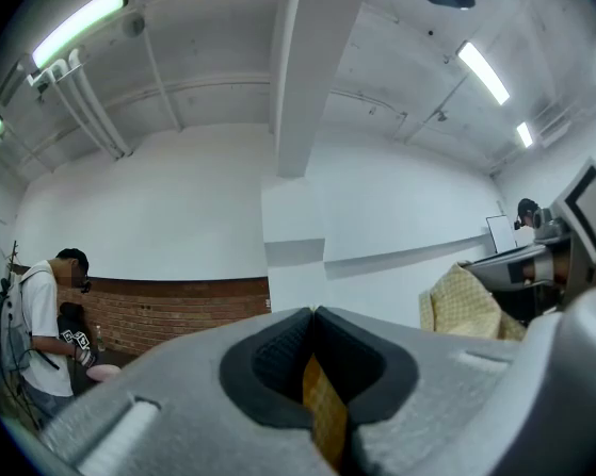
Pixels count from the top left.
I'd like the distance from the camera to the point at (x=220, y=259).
47.0 in.
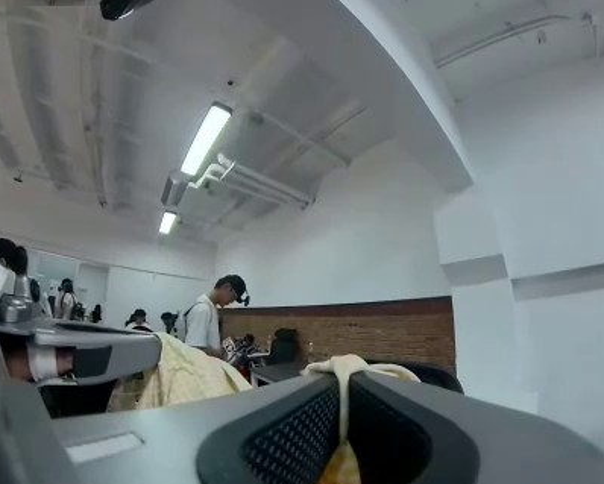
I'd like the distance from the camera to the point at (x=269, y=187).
113.1 in.
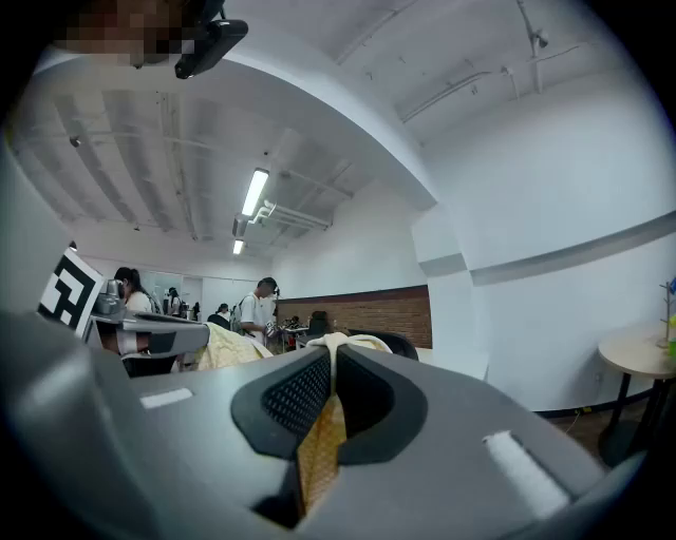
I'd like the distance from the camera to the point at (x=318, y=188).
100.7 in.
